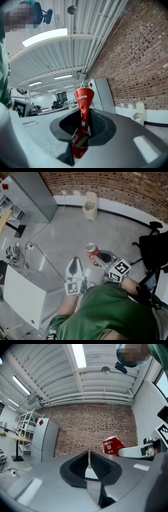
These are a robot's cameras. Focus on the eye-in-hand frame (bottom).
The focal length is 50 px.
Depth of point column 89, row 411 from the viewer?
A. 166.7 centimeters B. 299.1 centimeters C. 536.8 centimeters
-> A.
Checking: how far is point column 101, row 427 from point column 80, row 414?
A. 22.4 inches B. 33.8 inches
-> B.
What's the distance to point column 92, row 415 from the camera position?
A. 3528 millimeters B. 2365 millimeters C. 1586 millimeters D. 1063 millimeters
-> C.
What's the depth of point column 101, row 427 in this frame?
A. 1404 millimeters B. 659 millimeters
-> A.
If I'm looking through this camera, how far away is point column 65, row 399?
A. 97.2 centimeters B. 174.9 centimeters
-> B.
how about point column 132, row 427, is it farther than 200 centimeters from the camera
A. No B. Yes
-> A.
